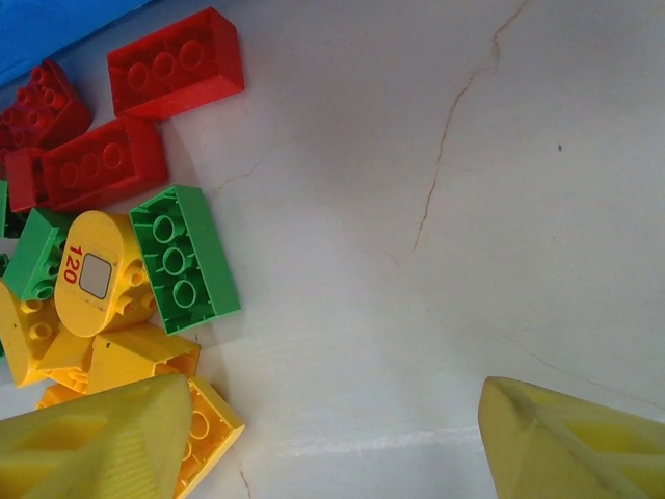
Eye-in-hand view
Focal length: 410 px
Pulling the red lego located at 185,67 to centre it in the picture: is the trailing edge its right or left side? Answer: left
Suppose the image were accidentally flipped top-to-bottom. On which side of centre would the red lego located at 185,67 then be, left or right? Answer: left
If you covered the left half of this photo with your hand, would most of the green lego located at 194,290 still be visible? Answer: no
